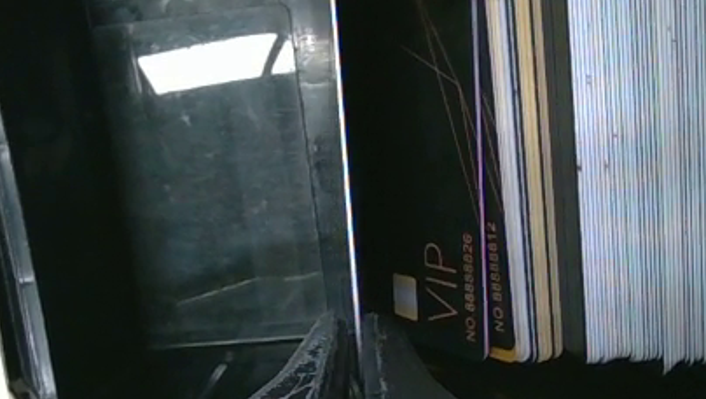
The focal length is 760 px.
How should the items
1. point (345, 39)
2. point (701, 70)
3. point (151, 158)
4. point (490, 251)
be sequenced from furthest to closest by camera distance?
point (151, 158), point (345, 39), point (490, 251), point (701, 70)

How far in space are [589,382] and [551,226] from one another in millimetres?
34

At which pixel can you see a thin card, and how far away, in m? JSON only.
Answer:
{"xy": [341, 112], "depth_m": 0.181}

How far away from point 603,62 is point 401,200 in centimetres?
5.9

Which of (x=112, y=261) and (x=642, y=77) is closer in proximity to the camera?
(x=642, y=77)

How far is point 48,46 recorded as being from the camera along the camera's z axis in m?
0.185

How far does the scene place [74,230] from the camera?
0.623 feet

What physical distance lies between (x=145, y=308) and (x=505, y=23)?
129 mm

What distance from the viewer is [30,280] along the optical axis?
17.4cm

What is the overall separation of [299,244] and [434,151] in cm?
5.7

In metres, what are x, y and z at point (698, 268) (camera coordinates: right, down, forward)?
(0.067, 0.013, 0.144)

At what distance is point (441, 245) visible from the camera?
6.76 inches

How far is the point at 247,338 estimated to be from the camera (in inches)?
8.49

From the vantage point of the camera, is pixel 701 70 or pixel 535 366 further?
pixel 535 366

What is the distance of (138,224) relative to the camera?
0.212 meters

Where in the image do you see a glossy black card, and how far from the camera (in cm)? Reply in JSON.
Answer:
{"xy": [432, 147], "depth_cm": 16.9}

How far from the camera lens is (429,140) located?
0.556 ft

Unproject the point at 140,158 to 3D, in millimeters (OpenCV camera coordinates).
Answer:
(-58, -11, 208)

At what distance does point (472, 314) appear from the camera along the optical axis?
16.8 centimetres
